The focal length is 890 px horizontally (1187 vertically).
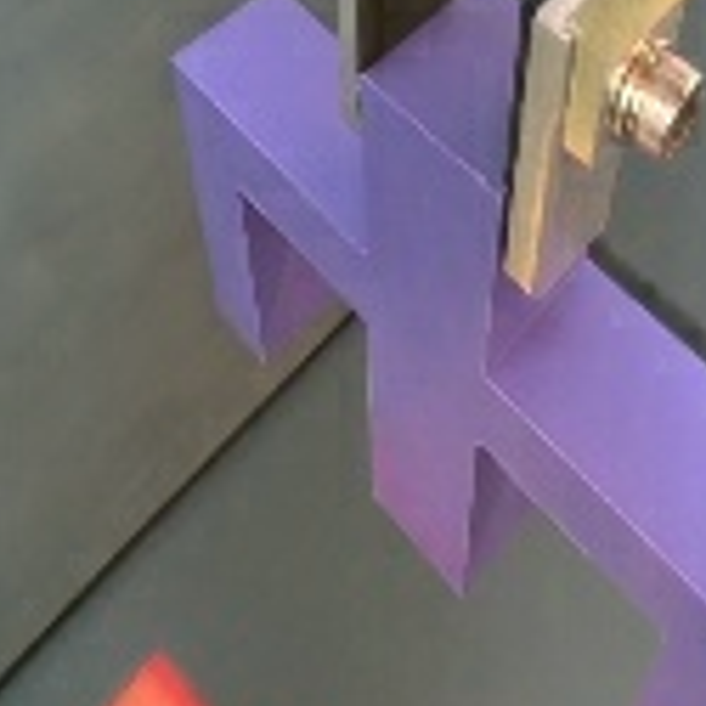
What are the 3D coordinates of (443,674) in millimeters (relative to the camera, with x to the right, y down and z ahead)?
(42, 110, 403)

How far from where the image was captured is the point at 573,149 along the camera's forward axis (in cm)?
12.6

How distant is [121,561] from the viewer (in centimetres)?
44.1

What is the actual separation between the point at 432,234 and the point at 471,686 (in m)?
0.27

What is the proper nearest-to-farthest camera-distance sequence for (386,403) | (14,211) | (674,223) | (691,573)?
1. (691,573)
2. (386,403)
3. (14,211)
4. (674,223)

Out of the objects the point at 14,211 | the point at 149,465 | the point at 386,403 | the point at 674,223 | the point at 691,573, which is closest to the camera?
the point at 691,573

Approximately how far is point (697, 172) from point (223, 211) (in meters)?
0.33

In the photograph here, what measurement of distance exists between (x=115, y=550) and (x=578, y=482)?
31.6cm

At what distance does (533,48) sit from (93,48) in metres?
0.35

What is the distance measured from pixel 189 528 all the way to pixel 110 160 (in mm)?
140

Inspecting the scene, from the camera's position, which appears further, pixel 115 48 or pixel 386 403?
pixel 115 48

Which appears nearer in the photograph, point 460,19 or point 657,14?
point 657,14

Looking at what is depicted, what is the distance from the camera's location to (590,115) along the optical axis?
0.12 meters

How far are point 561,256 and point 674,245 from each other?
371mm

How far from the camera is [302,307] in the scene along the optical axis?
0.27m

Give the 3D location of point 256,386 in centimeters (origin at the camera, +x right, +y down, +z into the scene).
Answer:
(-4.9, 1.3, 46.9)

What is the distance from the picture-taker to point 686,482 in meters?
0.16

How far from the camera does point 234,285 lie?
0.26m

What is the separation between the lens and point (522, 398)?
0.17 meters

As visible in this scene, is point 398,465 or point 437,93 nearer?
point 437,93

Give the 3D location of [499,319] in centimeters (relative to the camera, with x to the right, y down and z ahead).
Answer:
(2.8, -0.5, 16.4)

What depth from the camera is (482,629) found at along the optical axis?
412mm

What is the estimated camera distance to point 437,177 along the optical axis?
155 mm
